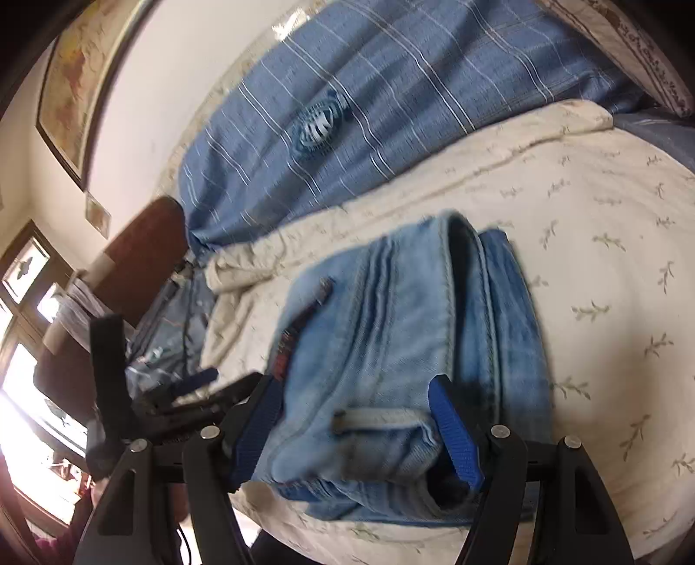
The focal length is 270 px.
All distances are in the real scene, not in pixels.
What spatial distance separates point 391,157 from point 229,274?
40.7cm

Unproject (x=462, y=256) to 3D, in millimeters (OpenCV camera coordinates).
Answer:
(70, -32, 158)

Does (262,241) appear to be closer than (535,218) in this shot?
No

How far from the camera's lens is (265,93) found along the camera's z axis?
16.55 inches

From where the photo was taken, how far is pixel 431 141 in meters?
0.346

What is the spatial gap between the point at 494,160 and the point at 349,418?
319mm

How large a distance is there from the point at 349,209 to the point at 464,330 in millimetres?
383

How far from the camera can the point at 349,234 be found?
16.13 inches

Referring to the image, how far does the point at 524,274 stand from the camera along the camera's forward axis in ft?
0.536

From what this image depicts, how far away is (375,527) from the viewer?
0.133m

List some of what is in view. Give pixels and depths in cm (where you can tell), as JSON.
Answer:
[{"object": "bright window", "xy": [26, 370]}, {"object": "jeans", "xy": [404, 330], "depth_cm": 15.0}]

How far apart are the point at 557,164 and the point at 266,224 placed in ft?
1.826

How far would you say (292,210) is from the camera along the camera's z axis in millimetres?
537

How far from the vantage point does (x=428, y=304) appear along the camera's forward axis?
0.148 metres

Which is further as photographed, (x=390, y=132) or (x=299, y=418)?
(x=390, y=132)

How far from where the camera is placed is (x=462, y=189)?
0.274m

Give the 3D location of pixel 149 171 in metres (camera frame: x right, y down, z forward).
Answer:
(-0.959, -0.640, 0.866)

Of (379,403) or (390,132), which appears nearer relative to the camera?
(379,403)
